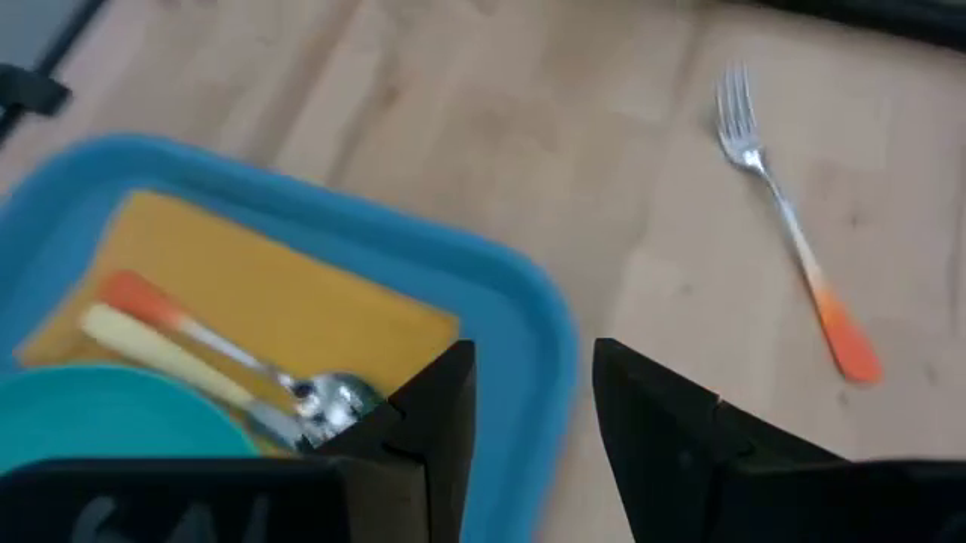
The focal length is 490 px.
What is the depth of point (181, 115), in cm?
33.0
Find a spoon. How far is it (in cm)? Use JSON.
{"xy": [337, 398], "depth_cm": 25.1}
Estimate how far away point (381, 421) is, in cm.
6.7
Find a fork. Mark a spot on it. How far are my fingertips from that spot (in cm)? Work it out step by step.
Where the fingertips would meet: at (532, 356), depth ~ 10.9 cm
Fork: at (853, 353), depth ~ 26.7 cm
Forward = object depth - fingertip depth = 26.7 - 10.9 = 15.8 cm
Right of the fingertips ~ 19.4 cm
Down from the fingertips ~ 2.6 cm
Total distance = sqrt(forward**2 + right**2 + down**2) = sqrt(15.8**2 + 19.4**2 + 2.6**2) = 25.2 cm
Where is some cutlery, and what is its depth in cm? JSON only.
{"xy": [112, 329], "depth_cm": 26.7}
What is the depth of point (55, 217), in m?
0.30
